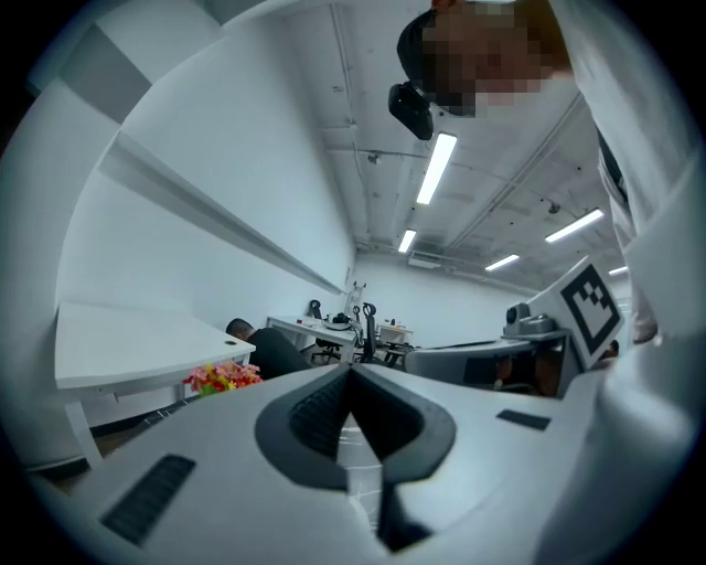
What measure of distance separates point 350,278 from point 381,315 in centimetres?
143.4

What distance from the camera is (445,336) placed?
4.483 m

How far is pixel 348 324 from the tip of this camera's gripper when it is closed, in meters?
1.924

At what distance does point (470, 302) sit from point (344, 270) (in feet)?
13.190

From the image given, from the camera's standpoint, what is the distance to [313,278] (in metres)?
2.759

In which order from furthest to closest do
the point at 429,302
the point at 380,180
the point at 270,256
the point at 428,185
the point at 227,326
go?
1. the point at 429,302
2. the point at 380,180
3. the point at 428,185
4. the point at 270,256
5. the point at 227,326

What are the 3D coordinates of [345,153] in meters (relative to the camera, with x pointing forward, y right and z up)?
(1.984, -0.088, 1.790)

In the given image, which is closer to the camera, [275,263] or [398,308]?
[275,263]

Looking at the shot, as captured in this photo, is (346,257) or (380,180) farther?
(346,257)

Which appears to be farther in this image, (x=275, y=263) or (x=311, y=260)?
(x=311, y=260)

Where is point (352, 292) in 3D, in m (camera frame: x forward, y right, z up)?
(5.015, 0.008, -0.330)

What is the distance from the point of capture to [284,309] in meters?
2.021

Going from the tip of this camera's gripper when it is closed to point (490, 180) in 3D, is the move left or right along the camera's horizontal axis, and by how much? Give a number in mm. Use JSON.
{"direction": "right", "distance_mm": 2187}

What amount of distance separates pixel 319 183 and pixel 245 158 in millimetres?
1240

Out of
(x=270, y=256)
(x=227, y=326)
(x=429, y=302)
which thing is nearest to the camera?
(x=227, y=326)

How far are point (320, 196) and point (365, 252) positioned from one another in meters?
3.235

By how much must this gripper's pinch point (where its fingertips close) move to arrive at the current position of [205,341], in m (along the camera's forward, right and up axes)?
(0.459, -0.651, -0.208)

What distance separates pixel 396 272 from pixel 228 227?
179.69 inches

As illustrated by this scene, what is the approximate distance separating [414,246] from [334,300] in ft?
8.908

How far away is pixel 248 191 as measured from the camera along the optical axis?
977 mm

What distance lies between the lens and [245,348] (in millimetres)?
685

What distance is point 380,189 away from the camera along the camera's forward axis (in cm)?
276.6

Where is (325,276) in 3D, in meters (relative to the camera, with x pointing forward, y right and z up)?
(2.928, -0.466, 0.101)

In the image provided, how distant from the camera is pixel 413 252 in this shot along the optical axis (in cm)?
441.4

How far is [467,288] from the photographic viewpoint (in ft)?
15.253

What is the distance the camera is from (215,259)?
0.972 m

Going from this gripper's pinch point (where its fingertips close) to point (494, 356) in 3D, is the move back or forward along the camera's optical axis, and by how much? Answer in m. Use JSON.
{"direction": "back", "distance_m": 0.022}
